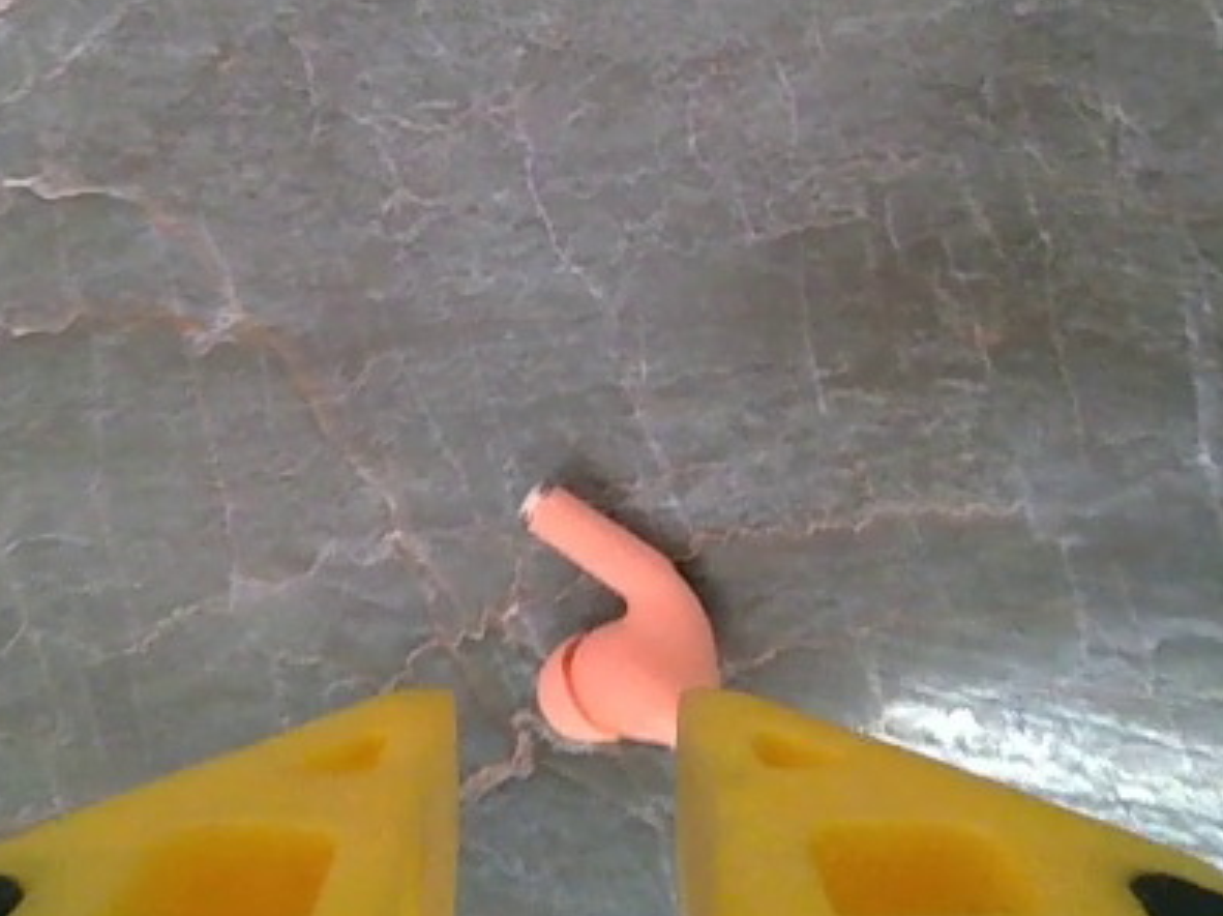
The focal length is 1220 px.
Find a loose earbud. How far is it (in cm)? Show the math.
Pixel: (622, 666)
Endpoints: (617, 520), (633, 743)
Apparent size = sqrt((633 - 617)^2 + (743 - 520)^2) = 224 px
Actual size: about 2.5 cm
Depth = focal length * actual size / apparent size = 1220 * 2.5 / 224 = 13.6 cm
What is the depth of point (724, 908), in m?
0.070
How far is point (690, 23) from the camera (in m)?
0.128
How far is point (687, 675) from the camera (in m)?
0.135
